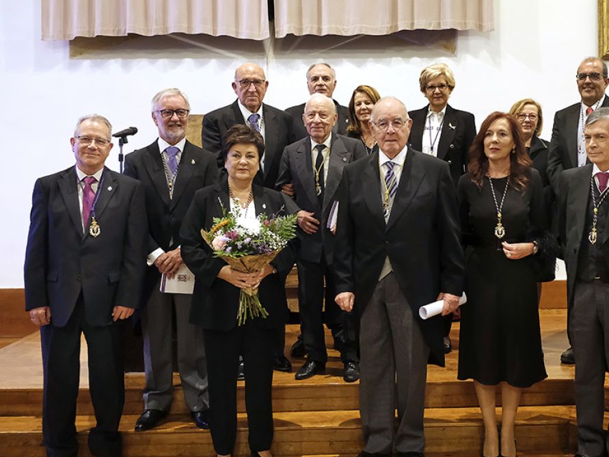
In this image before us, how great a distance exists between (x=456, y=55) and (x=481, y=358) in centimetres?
349

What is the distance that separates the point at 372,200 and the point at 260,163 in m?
0.90

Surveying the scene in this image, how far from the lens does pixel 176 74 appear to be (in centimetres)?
625

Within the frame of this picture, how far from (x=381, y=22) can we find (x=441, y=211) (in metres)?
3.04

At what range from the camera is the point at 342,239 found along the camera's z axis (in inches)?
137

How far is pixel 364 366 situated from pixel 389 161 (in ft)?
3.19

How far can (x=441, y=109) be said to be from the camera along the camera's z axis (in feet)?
14.5

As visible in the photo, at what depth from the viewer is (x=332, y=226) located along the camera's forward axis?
360 cm

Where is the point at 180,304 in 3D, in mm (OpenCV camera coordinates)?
(-631, 389, 3815)

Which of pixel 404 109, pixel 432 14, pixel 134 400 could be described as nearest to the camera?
pixel 404 109

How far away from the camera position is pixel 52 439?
11.8 feet

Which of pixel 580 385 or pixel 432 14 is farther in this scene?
pixel 432 14

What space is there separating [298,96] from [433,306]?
11.0 feet

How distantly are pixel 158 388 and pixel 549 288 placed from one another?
363 centimetres

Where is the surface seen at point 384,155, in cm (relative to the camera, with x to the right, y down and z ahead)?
(38, -34, 349)

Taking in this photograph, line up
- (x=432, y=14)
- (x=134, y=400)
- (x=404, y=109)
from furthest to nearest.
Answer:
1. (x=432, y=14)
2. (x=134, y=400)
3. (x=404, y=109)

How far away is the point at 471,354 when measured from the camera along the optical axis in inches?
137

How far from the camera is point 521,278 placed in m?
3.38

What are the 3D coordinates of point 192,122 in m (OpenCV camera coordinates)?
(-0.93, -0.88, 6.18)

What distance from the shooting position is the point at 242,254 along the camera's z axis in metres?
3.23

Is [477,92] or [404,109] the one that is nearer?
[404,109]

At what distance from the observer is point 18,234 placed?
6348mm

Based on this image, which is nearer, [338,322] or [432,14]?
[338,322]
